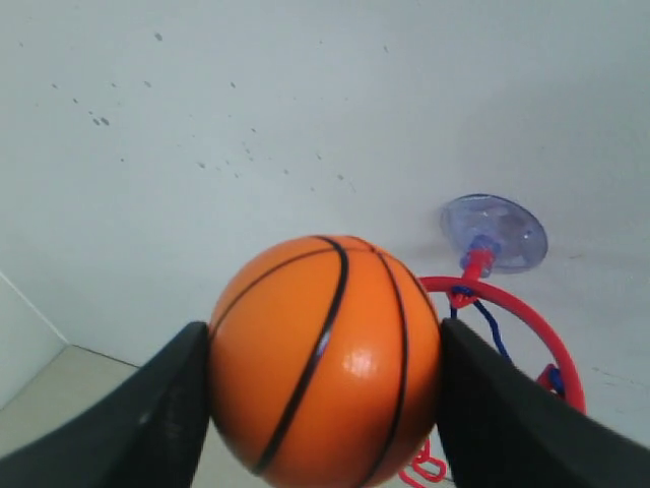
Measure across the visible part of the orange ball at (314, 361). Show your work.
True size ≈ 4.9 cm
Opposite edges: (209, 359), (439, 364)
Size in pixels = √((439 − 209)² + (364 − 359)²) = 230 px
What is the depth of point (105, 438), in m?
0.07
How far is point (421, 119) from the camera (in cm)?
17.3
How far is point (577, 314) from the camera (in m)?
0.20
